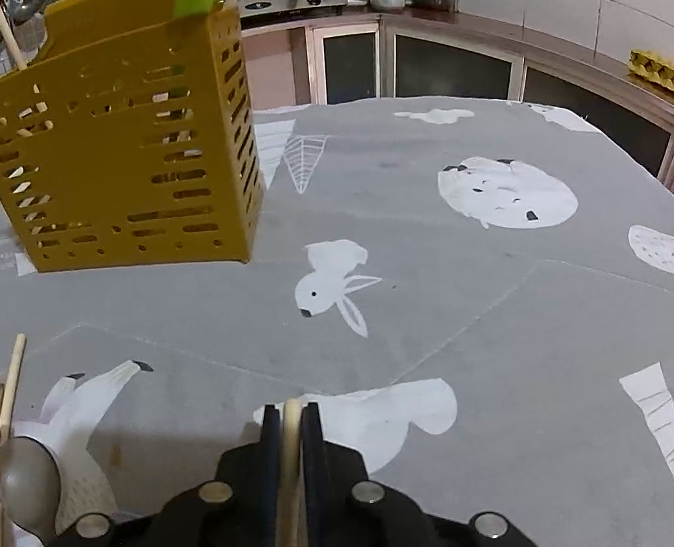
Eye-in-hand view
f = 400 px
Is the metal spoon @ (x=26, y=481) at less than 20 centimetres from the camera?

yes

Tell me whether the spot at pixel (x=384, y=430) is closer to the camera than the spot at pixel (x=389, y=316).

yes

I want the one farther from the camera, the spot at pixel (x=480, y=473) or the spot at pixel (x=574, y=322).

the spot at pixel (x=574, y=322)

